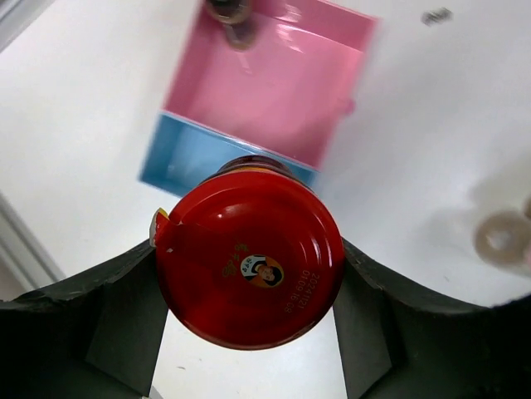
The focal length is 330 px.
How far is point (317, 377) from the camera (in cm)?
40.1
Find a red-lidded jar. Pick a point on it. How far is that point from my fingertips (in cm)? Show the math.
Where the fingertips would meet: pixel (252, 239), depth ≈ 14.9 cm
Red-lidded jar: pixel (251, 257), depth ≈ 11.1 cm
Forward = object depth − fingertip depth = 11.1 − 14.9 = -3.8 cm
Right of the fingertips ≈ 0.1 cm
Down from the fingertips ≈ 0.2 cm
Distance = √(forward² + right² + down²) = √((-3.8)² + 0.1² + 0.2²) = 3.8 cm
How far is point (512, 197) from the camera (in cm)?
36.3
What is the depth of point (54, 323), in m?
0.06
